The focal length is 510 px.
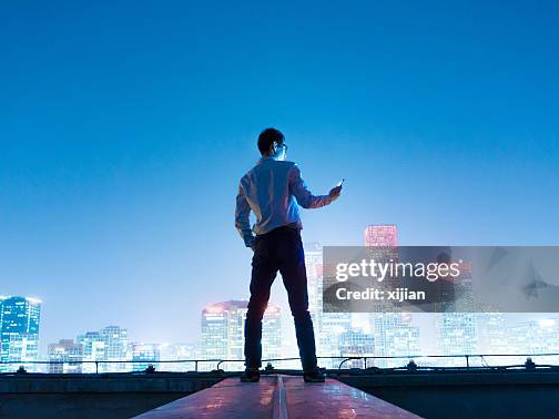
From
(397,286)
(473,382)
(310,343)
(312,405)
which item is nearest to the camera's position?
(312,405)

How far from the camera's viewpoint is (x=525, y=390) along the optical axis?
301 inches

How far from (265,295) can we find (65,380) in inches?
187

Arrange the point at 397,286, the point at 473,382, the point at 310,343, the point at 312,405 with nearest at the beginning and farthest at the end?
the point at 312,405
the point at 310,343
the point at 473,382
the point at 397,286

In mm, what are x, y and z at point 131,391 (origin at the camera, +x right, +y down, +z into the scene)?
(-2371, 2923, 8014)

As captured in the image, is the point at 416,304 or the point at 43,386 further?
the point at 416,304

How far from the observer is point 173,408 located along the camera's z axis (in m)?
2.22

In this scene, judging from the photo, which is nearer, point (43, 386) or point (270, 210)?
point (270, 210)

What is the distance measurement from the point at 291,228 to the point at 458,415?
4451mm

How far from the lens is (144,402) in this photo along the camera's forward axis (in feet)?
26.2

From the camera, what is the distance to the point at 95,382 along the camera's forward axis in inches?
318

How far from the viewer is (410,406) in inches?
298

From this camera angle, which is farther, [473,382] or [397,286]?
[397,286]

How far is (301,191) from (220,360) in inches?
150

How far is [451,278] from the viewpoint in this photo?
25.4m

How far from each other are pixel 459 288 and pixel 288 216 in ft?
88.2

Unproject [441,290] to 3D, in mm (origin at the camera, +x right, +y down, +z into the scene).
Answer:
(7254, 3648, 22863)

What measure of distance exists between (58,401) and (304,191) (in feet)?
18.9

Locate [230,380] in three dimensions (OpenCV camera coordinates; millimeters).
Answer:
(-499, 1731, 5087)

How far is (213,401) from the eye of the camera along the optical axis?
8.25 ft

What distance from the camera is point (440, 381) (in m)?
7.64

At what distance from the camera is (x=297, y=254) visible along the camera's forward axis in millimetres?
5209

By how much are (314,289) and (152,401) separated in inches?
2641
